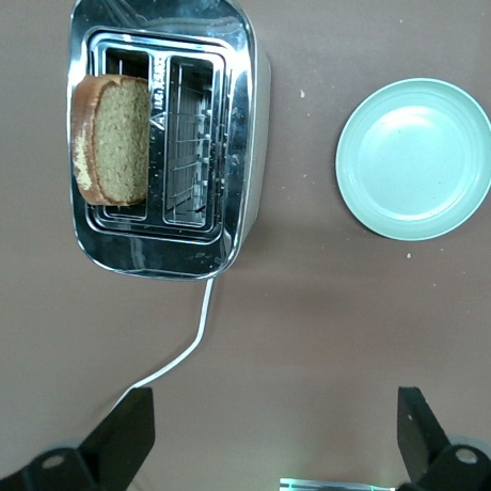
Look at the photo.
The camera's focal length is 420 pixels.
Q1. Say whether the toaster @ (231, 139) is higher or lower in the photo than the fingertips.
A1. Higher.

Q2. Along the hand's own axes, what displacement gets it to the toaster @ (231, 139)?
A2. Left: 5.0 cm / up: 13.0 cm / forward: 19.3 cm.

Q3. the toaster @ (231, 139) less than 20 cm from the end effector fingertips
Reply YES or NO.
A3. NO.

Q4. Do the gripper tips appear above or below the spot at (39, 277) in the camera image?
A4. Below.

